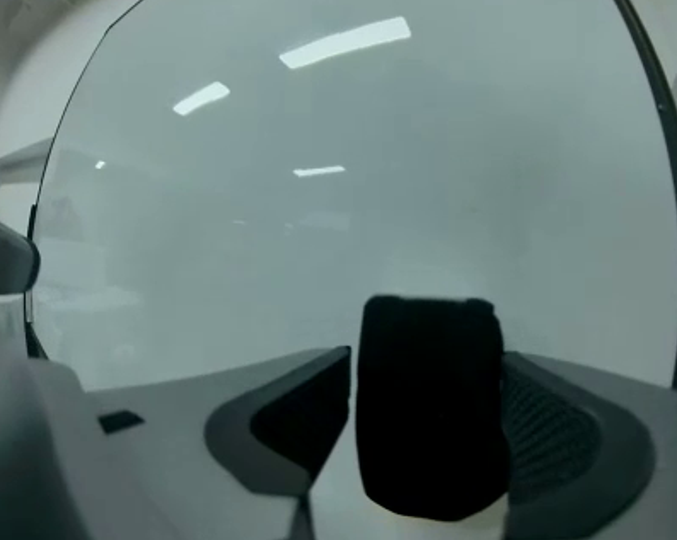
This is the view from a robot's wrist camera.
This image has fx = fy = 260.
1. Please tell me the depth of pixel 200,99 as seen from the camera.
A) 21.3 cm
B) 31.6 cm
A
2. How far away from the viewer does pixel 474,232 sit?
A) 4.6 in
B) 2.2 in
A
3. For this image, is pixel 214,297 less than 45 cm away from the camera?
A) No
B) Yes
B
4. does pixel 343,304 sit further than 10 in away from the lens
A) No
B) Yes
A
